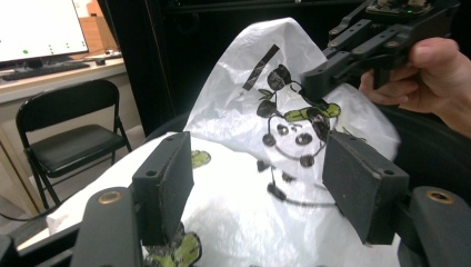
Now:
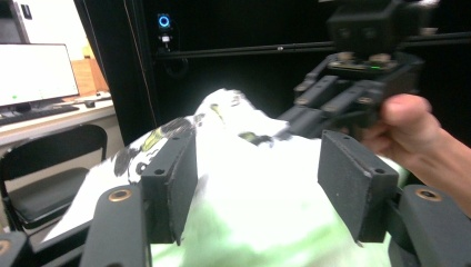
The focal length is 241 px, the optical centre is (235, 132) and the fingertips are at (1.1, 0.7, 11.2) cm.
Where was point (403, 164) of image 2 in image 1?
[430, 107]
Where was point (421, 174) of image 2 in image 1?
[449, 118]
